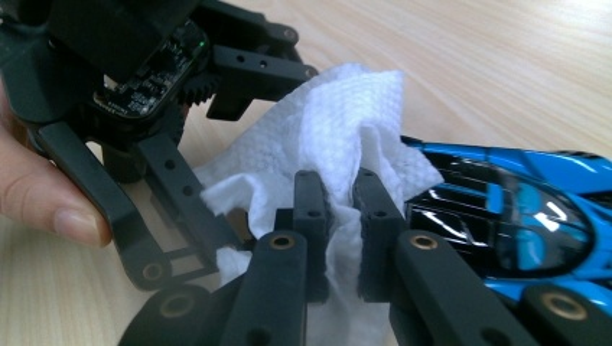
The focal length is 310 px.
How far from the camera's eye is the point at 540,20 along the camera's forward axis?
0.662ft

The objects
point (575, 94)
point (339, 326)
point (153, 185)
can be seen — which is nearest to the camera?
point (339, 326)

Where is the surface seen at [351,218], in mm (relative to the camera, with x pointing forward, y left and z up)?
(79, -11, -12)

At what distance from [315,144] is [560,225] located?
0.088 m

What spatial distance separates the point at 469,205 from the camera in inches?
4.03

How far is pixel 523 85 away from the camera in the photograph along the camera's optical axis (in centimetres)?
17.3

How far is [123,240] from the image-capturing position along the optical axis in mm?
86

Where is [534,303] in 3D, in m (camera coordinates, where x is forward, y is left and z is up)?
(0.051, -0.037, -0.021)

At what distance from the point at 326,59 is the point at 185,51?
13.5cm

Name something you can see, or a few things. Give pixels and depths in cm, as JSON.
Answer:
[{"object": "blue toy car", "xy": [520, 216], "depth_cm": 10.6}, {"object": "bunched white wipe", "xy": [339, 136], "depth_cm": 8.5}]

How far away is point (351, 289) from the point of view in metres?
0.079

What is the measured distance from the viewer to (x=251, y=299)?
0.052 meters

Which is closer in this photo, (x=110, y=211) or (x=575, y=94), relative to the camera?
(x=110, y=211)

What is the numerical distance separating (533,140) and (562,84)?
46mm

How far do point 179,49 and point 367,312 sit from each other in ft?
0.330

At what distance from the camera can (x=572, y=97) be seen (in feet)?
0.532

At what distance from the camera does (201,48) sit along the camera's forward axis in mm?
111

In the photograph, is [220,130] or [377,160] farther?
[220,130]
